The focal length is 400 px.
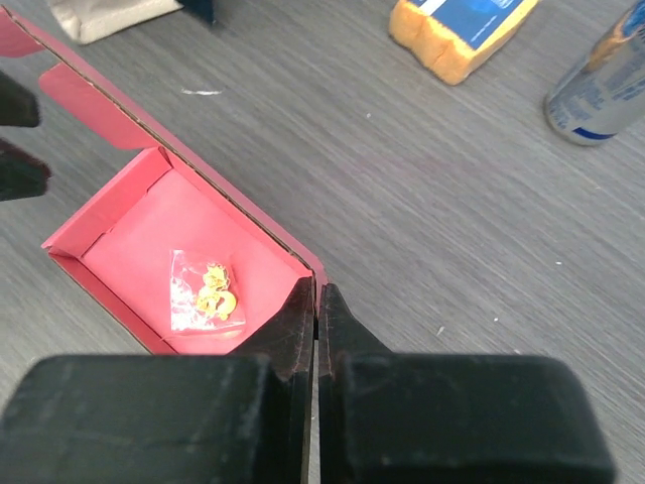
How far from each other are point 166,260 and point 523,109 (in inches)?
10.19

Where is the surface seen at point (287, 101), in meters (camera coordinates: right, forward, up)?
(-0.024, 0.264, 0.094)

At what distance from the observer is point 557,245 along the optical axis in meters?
0.25

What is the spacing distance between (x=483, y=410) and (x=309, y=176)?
0.23 metres

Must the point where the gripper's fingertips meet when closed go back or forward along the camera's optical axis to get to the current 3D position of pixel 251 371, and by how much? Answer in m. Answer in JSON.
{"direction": "back", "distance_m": 0.112}

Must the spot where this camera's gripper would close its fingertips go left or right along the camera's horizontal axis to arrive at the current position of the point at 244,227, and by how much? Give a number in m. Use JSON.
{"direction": "left", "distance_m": 0.042}

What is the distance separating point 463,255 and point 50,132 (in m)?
0.27

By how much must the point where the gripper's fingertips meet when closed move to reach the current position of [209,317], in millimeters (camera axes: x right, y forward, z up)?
(-58, 60, -22)

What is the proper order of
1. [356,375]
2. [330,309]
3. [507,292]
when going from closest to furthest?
[356,375] → [330,309] → [507,292]

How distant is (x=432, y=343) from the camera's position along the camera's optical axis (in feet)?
0.74

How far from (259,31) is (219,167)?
0.11m

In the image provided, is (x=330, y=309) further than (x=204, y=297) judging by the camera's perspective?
No

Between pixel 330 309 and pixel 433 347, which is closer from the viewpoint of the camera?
pixel 330 309

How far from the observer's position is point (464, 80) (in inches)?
11.06

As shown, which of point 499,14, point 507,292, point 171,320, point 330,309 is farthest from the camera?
point 499,14

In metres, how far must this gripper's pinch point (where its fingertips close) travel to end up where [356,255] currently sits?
0.09

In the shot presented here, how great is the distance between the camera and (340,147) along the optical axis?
25.7 cm

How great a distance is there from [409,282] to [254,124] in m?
0.14

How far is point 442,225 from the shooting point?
0.25 m

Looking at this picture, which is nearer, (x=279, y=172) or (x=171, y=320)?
(x=171, y=320)

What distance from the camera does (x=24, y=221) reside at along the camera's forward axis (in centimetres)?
22.6

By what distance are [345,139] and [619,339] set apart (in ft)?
0.68

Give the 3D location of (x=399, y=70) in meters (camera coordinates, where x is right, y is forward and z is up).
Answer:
(0.054, 0.279, 0.122)

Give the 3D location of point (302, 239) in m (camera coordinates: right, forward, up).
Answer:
(-0.013, 0.236, 0.001)

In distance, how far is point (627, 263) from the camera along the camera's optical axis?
24.9cm

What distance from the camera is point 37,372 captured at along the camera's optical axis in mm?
34

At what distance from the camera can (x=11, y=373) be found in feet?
0.66
